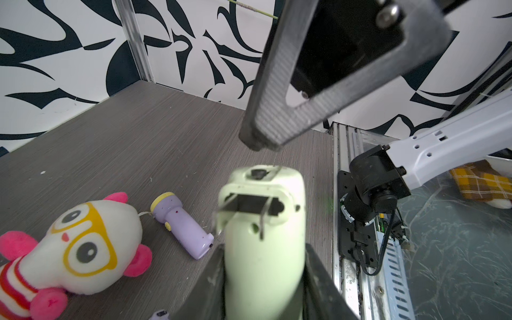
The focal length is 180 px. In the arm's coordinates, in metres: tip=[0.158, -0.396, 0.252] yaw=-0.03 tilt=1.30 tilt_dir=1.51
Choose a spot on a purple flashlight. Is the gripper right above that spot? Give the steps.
Purple flashlight: pixel (168, 211)
Spot straight below the gripper: (261, 254)
Offset right in the picture ≈ -0.141 m
Offset up in the picture ≈ 0.129 m
Picture right, in the arm's axes = (cos(yaw), sin(yaw)) = (cos(-0.03), sin(-0.03)) = (1.000, -0.030)
Picture up, in the arm's axes = (-sin(yaw), cos(yaw)) = (0.030, 1.000)
Move = offset right × picture right + offset up × picture up = -0.141 × (1.000, -0.030) + 0.129 × (0.030, 1.000) = (-0.137, 0.133) m
Goal = tip + move = (0.158, -0.396) + (-0.137, 0.133) = (0.021, -0.263) m
Length of the move = √((-0.137)² + 0.133²) = 0.191 m
Lined up (within 0.02 m)? 0.191 ≥ 0.02, so no
